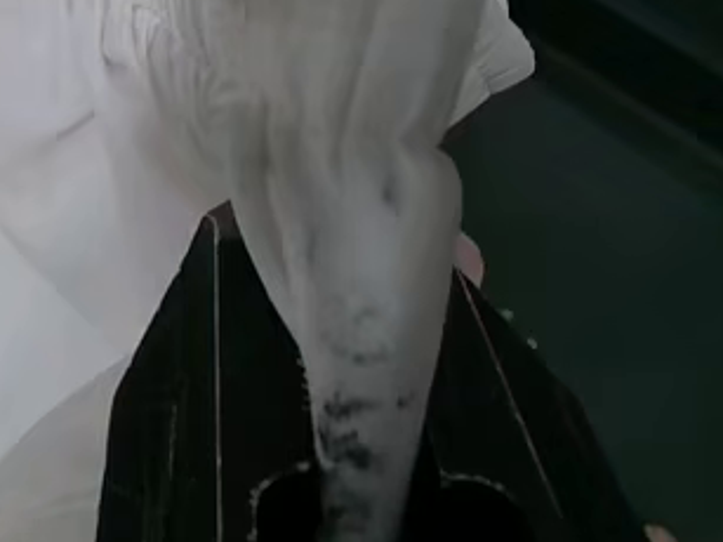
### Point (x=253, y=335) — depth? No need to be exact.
0.07 m

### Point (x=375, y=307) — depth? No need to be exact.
0.07 m

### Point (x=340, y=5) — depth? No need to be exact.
0.06 m

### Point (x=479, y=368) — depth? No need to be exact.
0.07 m

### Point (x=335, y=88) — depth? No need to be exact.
0.07 m

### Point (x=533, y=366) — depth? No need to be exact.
0.07 m

